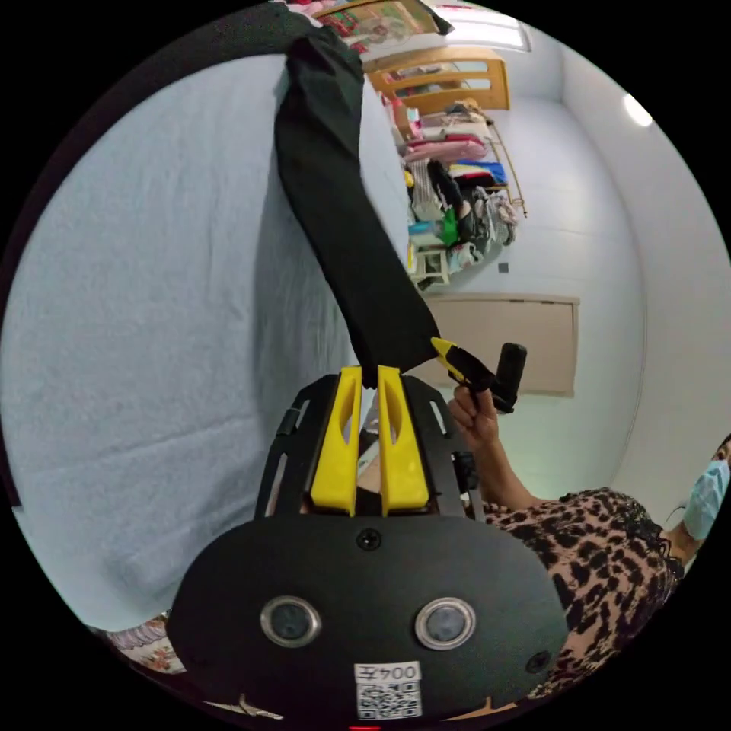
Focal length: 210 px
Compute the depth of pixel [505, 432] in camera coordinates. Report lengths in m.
2.012
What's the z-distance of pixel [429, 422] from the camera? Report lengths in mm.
86
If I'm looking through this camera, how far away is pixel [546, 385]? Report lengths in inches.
69.8
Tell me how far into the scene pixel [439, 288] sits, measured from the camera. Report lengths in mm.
2062
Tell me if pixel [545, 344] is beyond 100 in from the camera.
Nope.
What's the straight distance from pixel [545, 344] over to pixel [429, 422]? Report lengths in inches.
93.9
